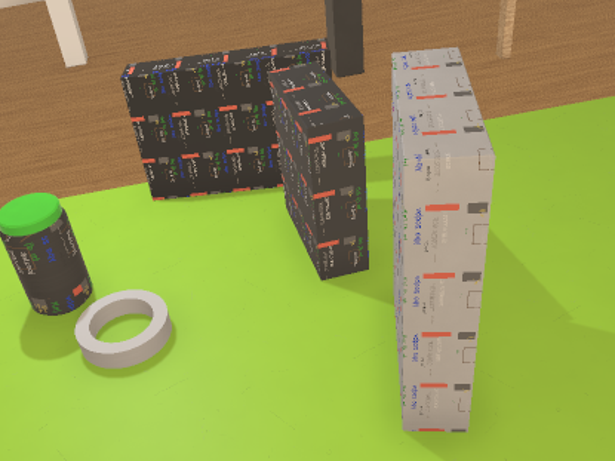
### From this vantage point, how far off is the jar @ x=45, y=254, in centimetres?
73.0 centimeters

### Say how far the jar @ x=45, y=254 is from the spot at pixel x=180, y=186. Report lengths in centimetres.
29.1 centimeters

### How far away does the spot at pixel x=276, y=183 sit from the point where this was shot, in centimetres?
98.8 centimeters

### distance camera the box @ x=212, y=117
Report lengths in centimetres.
92.3 centimeters

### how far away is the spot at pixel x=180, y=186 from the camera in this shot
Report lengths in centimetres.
98.2 centimeters

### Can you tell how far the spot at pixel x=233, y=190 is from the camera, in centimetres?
99.1 centimeters

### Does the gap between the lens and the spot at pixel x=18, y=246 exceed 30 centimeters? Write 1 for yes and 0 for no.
1

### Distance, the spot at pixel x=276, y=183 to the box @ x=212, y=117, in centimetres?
14.0 centimeters

